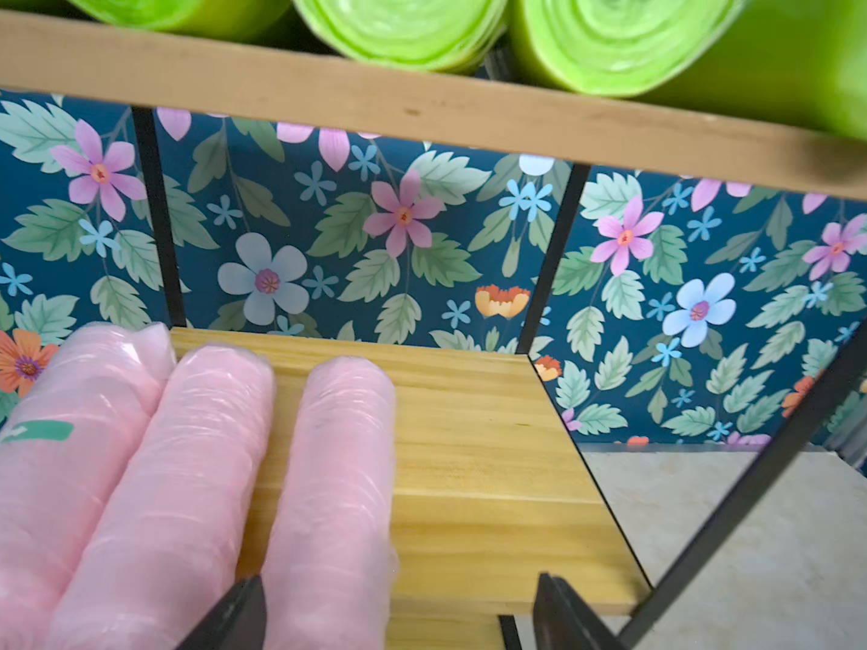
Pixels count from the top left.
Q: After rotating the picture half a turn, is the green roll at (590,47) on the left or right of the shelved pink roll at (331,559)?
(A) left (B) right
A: (A) left
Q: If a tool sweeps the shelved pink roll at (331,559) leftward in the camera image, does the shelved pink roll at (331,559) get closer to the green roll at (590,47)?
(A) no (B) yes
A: (A) no
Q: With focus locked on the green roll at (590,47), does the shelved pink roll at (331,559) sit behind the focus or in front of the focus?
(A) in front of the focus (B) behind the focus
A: (B) behind the focus
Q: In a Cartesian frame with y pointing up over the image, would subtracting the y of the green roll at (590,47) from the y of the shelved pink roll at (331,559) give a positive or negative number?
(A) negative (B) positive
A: (A) negative
